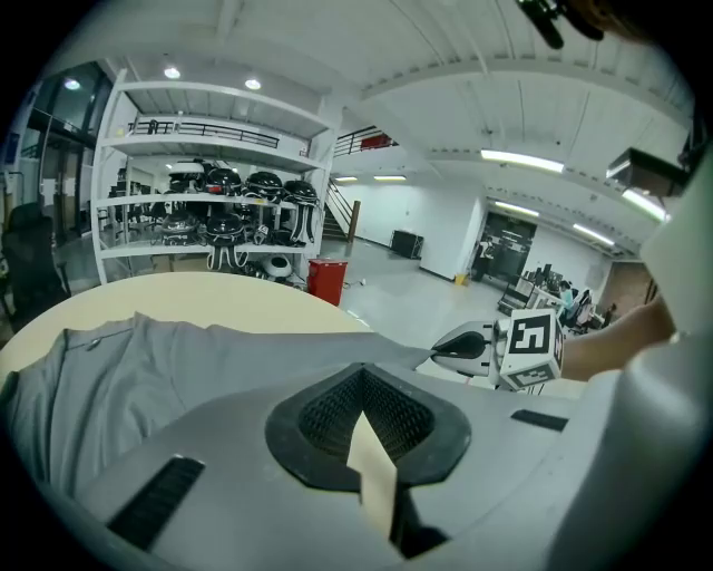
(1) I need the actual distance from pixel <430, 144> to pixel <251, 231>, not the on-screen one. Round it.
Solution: 3.1 meters
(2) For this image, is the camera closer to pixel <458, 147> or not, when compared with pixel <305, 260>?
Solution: No
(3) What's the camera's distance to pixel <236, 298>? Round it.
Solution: 0.3 meters
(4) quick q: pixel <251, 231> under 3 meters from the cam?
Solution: Yes
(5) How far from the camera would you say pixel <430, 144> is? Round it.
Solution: 2.3 meters
